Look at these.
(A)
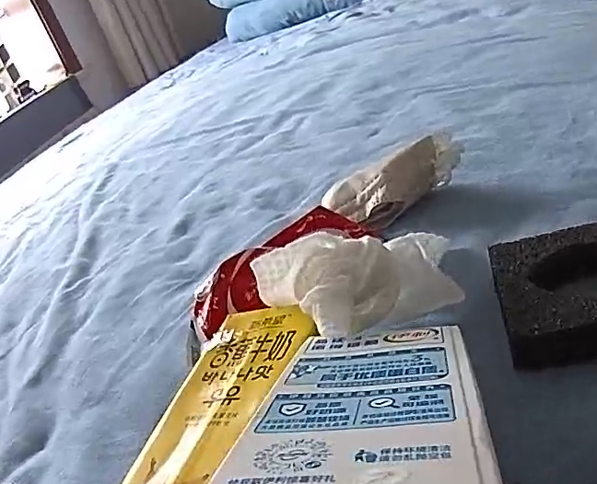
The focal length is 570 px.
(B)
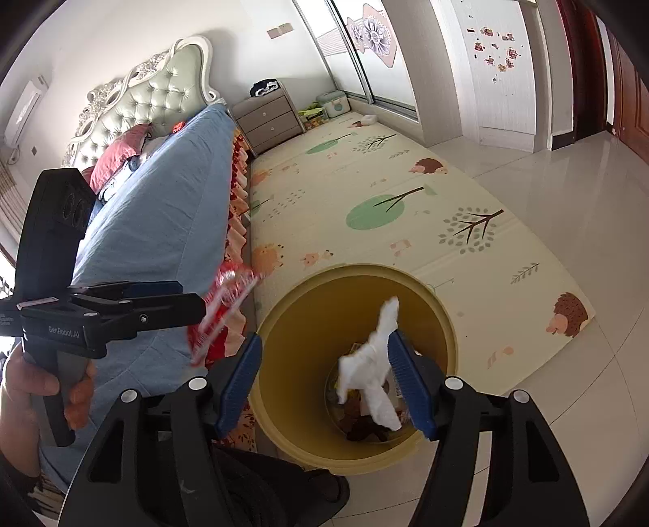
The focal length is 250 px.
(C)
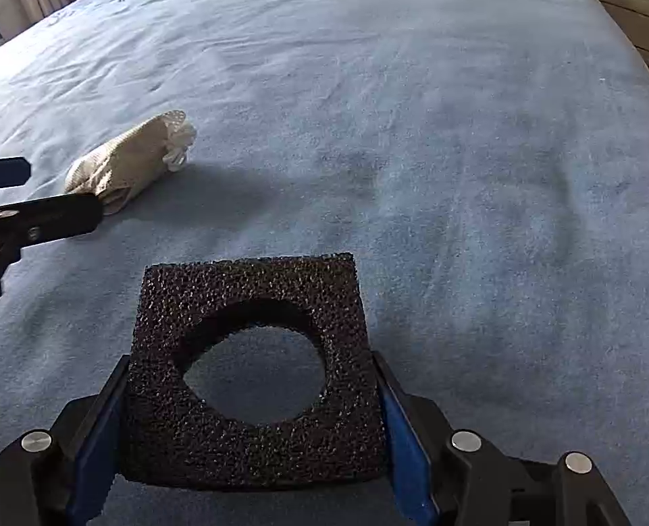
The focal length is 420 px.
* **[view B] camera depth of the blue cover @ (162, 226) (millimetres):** 448
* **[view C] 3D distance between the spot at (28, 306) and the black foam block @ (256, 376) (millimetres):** 125
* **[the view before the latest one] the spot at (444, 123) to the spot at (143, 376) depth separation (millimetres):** 668
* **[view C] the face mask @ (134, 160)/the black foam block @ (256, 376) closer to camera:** black foam block
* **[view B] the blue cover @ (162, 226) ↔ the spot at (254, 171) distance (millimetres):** 1193
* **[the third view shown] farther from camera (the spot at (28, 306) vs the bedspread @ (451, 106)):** bedspread @ (451, 106)
